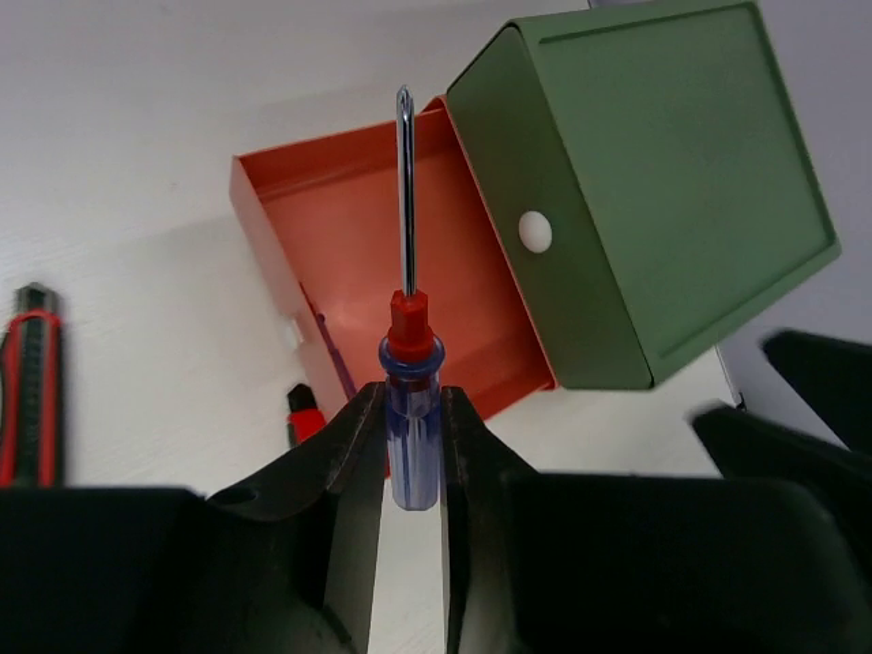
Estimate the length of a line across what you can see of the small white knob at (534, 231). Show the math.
Real span ≈ 2.1 cm
Endpoints: (534, 211), (534, 252)
Span in the image = 252 − 211 = 41 px
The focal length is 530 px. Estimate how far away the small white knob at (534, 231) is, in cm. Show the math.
Depth = focal length × real span ÷ span in the image = 530 × 2.1 ÷ 41 = 27.1 cm
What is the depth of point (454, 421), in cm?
11.2
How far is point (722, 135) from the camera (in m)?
0.302
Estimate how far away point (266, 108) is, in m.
0.401
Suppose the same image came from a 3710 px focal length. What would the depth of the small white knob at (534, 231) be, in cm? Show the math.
Depth = focal length × real span ÷ span in the image = 3710 × 2.1 ÷ 41 = 190.0 cm
